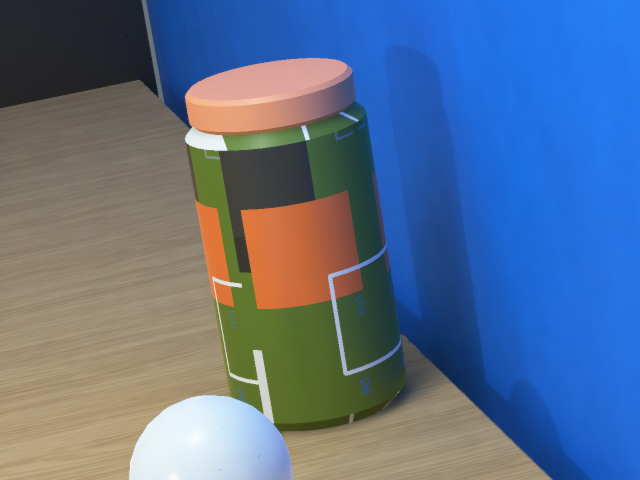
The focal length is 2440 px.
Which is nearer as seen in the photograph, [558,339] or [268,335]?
[558,339]

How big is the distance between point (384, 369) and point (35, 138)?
666mm

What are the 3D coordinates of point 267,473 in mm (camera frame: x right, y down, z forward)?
(-19, 86, 898)

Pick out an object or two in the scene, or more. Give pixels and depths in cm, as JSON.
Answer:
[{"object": "jar", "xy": [295, 242], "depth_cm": 100.9}]

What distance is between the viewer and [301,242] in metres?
1.01

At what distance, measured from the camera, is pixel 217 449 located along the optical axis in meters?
0.89

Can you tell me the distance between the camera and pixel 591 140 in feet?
2.85

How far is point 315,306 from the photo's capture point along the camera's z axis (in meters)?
1.02

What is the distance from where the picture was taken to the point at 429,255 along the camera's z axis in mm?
1133

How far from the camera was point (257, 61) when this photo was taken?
4.705ft

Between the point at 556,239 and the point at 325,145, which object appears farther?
the point at 325,145

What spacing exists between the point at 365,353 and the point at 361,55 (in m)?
0.20

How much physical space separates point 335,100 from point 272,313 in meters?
0.09

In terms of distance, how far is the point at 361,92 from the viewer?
119.5 cm

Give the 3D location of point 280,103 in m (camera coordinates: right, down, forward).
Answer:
(-0.016, -0.056, 0.996)

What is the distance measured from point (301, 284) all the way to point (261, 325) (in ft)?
0.09

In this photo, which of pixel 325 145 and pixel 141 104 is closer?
pixel 325 145

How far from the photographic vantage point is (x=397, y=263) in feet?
3.94
